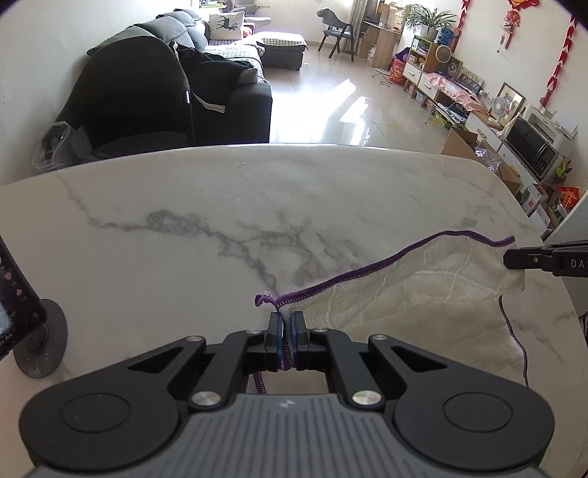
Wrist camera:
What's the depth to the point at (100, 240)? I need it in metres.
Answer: It's about 0.248 metres away.
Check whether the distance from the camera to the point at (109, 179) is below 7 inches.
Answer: no
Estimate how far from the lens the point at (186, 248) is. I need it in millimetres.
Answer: Looks like 256 millimetres.
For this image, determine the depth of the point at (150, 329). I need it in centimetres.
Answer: Somewhere near 20.5 centimetres.
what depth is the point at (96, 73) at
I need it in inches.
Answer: Roughly 23.6 inches.
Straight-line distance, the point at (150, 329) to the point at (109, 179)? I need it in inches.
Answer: Best guess: 8.9 inches.
